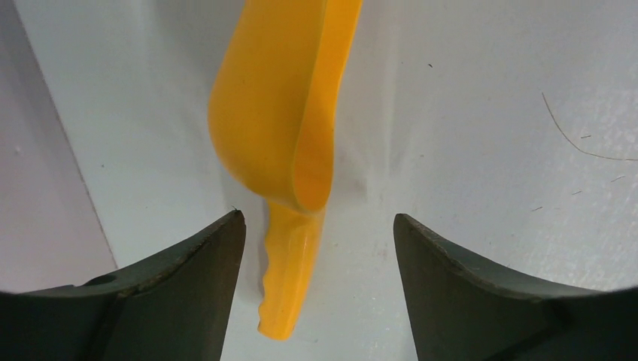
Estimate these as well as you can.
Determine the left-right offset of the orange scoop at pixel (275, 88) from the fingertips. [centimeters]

1.0 cm left

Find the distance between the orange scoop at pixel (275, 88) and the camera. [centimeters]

8.8 cm

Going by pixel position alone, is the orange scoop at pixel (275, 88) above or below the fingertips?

above

